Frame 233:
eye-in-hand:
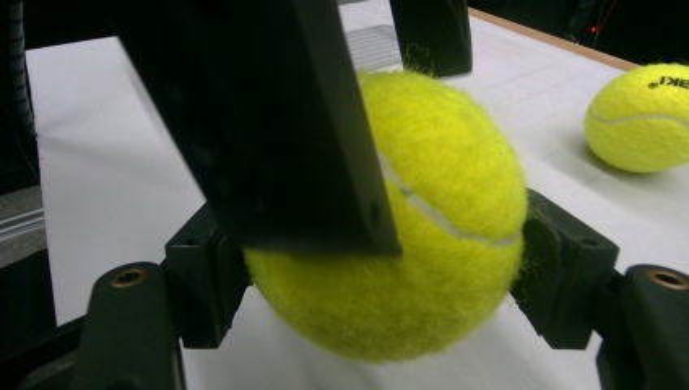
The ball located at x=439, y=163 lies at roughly 1.9 inches from the camera.
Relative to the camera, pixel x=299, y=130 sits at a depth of 1.5 inches.
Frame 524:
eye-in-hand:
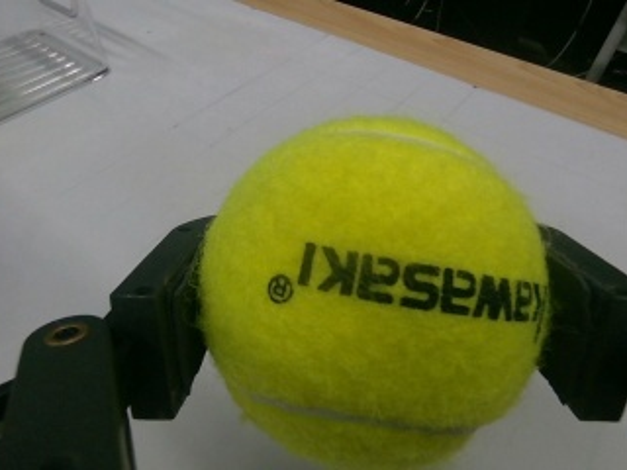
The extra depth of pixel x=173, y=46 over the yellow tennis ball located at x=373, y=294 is 10.2 inches.
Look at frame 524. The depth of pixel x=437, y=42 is 14.0 inches.
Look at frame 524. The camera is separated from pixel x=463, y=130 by 9.7 inches.
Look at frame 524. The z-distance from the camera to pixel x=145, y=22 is 13.1 inches.
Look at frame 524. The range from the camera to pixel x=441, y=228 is 2.0 inches.
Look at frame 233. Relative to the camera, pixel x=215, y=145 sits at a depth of 1.6 inches.
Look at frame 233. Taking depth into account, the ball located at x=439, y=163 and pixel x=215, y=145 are 1.2 inches apart.
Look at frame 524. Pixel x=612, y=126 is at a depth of 10.7 inches.
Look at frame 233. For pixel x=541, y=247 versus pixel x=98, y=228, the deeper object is pixel x=98, y=228.
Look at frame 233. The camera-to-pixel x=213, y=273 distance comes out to 2.7 inches.
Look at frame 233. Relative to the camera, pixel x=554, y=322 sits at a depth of 2.7 inches.
